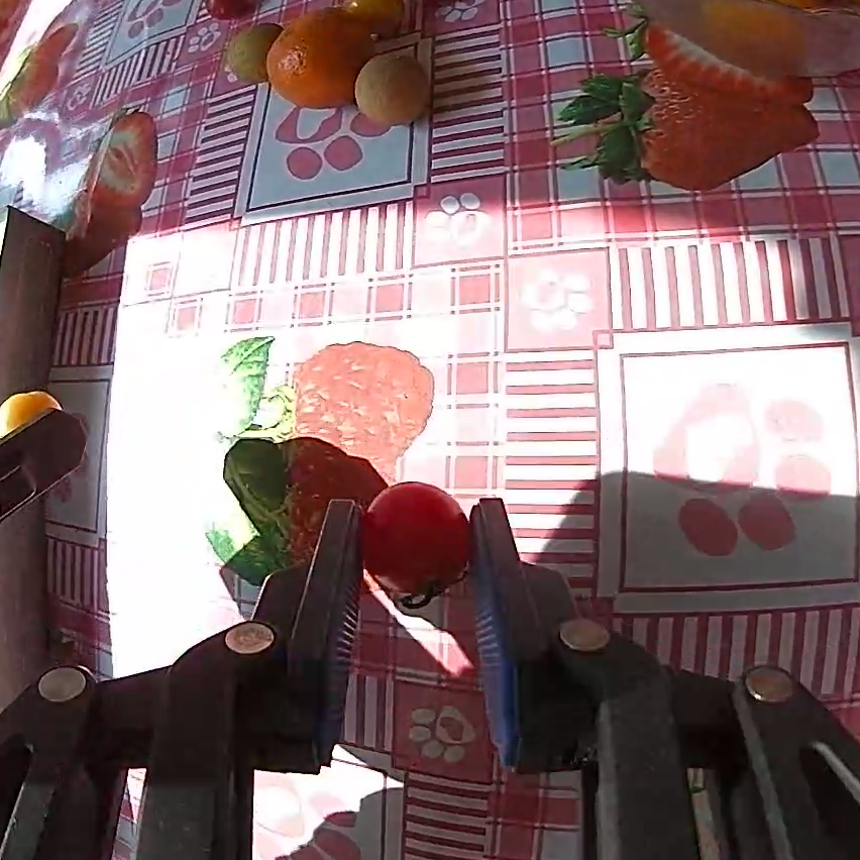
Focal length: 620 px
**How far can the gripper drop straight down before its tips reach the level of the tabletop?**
39mm.

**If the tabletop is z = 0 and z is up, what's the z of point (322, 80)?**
20mm.

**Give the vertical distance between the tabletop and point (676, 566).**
0mm.

